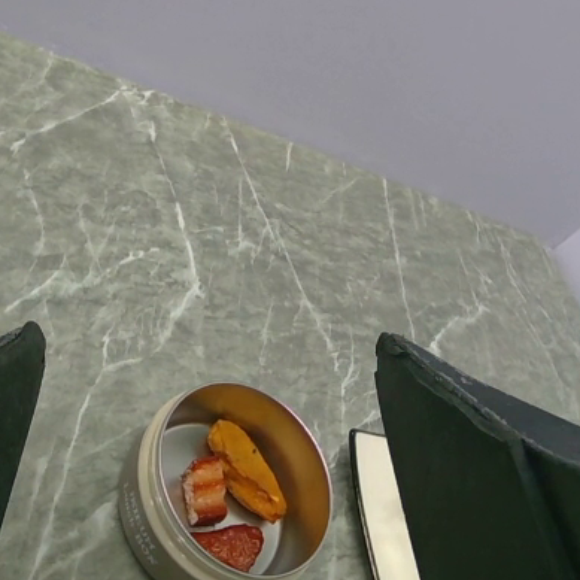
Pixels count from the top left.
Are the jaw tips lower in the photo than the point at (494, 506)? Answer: no
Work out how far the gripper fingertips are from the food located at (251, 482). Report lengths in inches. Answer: 9.0in
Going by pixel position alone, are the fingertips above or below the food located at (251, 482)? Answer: above
